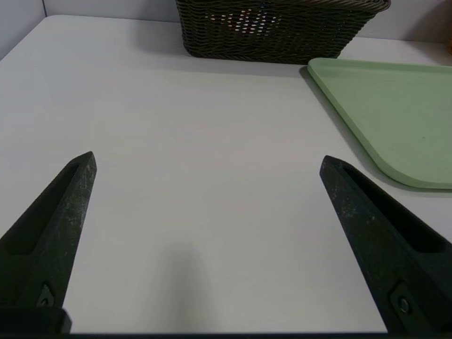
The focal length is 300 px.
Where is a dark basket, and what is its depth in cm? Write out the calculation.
Location: (273, 32)
Opposite edges: (181, 32), (358, 32)
Apparent span = 358 - 181 = 177 px
Real span ≈ 24.4 cm
Depth = focal length * real span / apparent span = 300 * 24.4 / 177 = 41.4 cm
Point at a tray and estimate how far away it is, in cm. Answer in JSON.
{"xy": [410, 113], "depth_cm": 36.1}
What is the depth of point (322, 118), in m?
0.348
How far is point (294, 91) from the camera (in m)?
0.392
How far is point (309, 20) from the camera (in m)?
0.399
